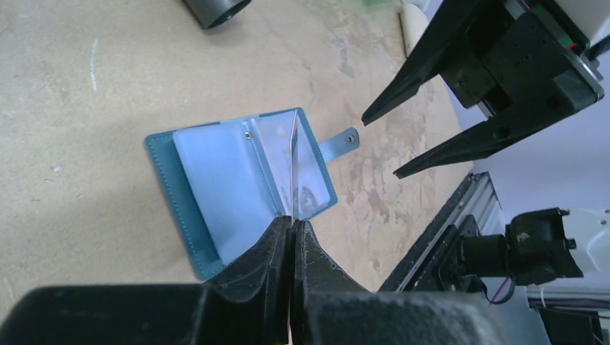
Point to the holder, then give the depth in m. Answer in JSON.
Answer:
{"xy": [216, 180], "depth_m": 0.220}

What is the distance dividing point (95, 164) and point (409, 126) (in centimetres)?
42.6

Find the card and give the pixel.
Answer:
[293, 169]

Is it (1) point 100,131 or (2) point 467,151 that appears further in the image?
(2) point 467,151

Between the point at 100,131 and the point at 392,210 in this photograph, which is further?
the point at 392,210

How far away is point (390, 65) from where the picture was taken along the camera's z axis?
49.3 cm

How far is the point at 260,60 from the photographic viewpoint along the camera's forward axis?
0.966ft

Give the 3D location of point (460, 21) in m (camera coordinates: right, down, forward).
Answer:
(0.096, -0.096, 0.194)

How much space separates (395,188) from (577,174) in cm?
46.2

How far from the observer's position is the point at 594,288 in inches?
25.04

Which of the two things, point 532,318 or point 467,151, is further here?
point 532,318

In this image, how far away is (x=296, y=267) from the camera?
87 mm

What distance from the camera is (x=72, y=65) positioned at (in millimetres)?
183

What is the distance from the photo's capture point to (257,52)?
294mm

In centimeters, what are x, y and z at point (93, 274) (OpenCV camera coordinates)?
(-11.8, 5.5, 16.8)

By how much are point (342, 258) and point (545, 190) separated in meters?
0.58

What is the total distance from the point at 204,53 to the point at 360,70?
0.23 m

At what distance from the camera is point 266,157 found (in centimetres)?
26.0

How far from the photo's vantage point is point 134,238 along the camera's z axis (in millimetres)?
186
